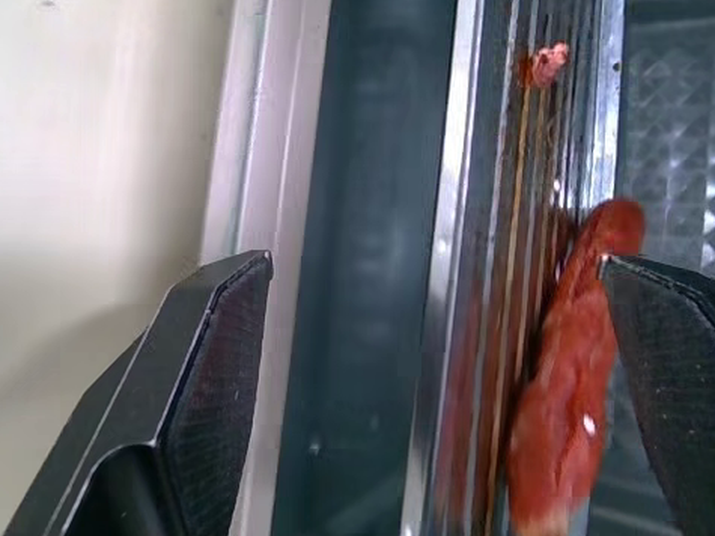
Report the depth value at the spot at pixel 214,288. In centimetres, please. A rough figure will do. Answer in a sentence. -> From the viewpoint of this photo, the spot at pixel 214,288 is 8 centimetres away.
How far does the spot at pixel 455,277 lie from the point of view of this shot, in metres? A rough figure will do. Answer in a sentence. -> The spot at pixel 455,277 is at a depth of 0.11 metres.
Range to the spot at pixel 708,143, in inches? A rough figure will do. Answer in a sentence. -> The spot at pixel 708,143 is at a depth of 11 inches.
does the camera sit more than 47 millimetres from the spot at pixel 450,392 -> yes
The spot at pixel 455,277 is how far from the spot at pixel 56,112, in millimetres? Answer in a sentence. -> The real-world distance between the spot at pixel 56,112 and the spot at pixel 455,277 is approximately 84 millimetres.
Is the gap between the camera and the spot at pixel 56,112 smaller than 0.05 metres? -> no
